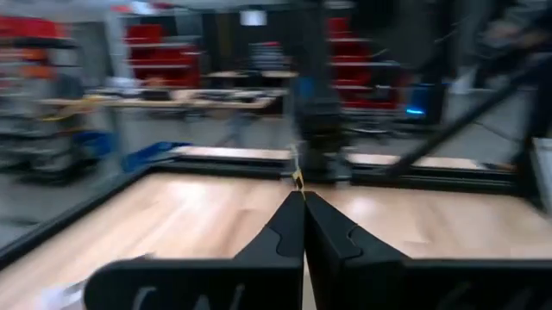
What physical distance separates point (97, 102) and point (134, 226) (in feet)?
6.630

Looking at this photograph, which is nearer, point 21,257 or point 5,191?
point 21,257

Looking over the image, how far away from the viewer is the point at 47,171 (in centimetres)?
240.7

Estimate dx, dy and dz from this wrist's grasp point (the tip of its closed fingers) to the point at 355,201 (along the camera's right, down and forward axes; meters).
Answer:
(0.125, 0.057, 0.379)

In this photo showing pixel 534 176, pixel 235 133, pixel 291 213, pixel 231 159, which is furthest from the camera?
pixel 235 133

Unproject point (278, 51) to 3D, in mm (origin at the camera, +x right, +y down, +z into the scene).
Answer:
(-3, -1473, 3863)

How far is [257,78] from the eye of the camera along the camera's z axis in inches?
128.85

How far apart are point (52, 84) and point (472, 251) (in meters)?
2.801

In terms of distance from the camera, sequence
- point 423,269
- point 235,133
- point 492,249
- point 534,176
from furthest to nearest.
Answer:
point 235,133
point 534,176
point 492,249
point 423,269

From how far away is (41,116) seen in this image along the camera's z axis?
2.202m

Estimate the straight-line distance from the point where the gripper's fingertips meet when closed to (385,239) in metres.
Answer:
0.323

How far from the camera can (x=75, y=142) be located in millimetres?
2588

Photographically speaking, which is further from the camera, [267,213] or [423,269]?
[267,213]

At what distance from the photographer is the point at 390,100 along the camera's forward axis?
3410mm

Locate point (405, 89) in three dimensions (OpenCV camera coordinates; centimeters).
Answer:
(151.5, -81.3, 330.3)

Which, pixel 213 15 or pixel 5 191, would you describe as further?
pixel 213 15

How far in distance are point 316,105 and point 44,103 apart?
2.538 meters

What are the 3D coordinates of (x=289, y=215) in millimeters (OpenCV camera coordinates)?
(3, 17, 82)

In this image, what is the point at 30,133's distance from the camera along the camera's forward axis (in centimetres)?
226.3

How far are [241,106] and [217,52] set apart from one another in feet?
8.264

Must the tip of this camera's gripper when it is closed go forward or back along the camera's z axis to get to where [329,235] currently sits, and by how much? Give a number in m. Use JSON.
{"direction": "back", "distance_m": 0.040}

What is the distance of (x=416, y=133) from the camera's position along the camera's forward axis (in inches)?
133.35

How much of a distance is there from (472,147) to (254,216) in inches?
127.80

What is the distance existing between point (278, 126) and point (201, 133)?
39.23 inches

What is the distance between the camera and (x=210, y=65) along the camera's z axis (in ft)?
13.277

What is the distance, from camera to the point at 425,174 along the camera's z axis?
21.24 inches

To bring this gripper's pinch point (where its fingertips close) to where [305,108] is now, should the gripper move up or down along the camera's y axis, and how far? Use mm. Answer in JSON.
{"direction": "up", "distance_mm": 107}
